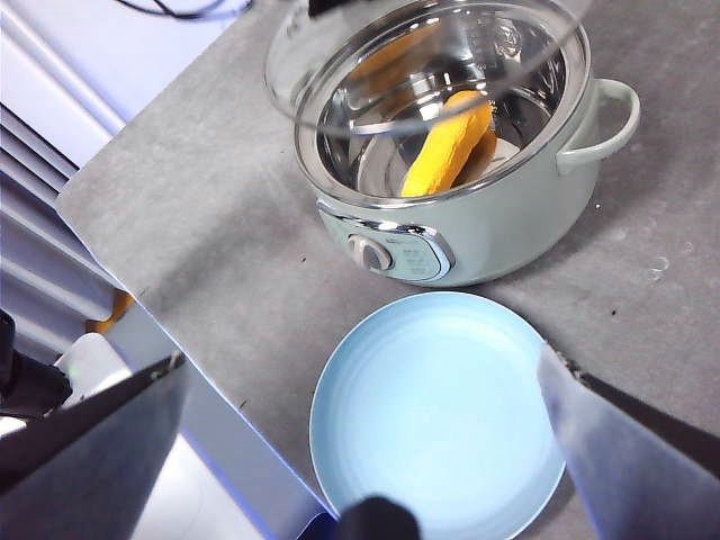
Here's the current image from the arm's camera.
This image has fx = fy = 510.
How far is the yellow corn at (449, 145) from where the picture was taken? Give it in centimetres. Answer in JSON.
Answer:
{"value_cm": 42.7}
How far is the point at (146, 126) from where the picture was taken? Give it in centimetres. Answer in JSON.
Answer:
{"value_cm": 80.2}
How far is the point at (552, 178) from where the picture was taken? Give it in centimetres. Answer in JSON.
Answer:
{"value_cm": 35.4}
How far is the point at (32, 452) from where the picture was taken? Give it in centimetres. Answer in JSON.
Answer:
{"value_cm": 8.0}
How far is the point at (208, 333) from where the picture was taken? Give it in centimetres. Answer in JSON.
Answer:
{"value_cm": 53.5}
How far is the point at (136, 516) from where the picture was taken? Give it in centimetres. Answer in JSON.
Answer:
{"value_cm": 10.5}
